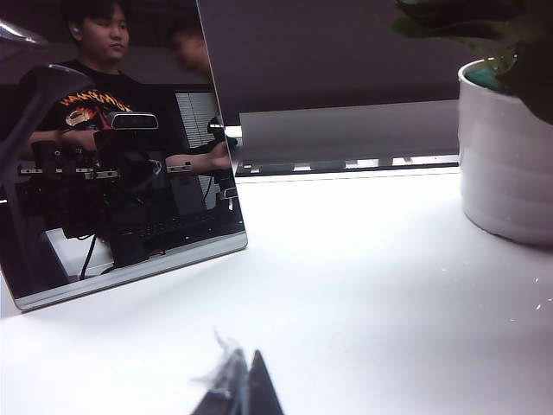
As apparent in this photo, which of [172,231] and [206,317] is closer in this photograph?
[206,317]

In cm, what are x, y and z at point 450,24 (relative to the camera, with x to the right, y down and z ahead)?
(9.5, -10.5, 22.6)

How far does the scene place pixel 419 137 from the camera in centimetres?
54.5

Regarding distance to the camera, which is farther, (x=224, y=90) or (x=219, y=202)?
(x=224, y=90)

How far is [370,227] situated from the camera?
0.38 metres

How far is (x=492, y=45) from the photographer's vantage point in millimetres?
238

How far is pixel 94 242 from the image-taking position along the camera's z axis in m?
0.32

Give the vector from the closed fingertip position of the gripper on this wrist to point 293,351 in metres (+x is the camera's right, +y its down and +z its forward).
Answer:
(0.016, 0.058, 0.168)

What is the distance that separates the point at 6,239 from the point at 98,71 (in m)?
0.14

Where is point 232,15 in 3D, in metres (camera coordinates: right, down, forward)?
(-0.062, -0.234, 0.478)

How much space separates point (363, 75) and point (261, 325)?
1.200 feet

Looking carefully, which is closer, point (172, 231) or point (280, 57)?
point (172, 231)

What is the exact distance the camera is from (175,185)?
1.081 ft

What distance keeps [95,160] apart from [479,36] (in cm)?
27.5

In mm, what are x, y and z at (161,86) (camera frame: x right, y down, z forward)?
(-95, -94, 306)

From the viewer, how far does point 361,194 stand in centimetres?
43.6

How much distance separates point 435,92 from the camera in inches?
20.88

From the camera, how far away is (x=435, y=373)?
241mm

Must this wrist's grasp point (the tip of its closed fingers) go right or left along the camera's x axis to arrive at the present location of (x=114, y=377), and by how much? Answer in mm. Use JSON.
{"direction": "left", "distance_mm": 100}

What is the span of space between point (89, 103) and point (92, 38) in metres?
0.04

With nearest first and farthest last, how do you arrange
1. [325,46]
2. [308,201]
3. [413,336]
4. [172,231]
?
[413,336]
[172,231]
[308,201]
[325,46]

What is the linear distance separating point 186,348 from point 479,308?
0.21m

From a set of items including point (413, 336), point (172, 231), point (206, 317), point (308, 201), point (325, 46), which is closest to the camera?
point (413, 336)

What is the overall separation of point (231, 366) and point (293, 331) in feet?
0.16

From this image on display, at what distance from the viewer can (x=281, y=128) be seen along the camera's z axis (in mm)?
538

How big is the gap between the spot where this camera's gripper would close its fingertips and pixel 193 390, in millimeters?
171

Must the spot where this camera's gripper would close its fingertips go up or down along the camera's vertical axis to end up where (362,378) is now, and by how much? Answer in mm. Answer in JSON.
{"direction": "down", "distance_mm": 66}
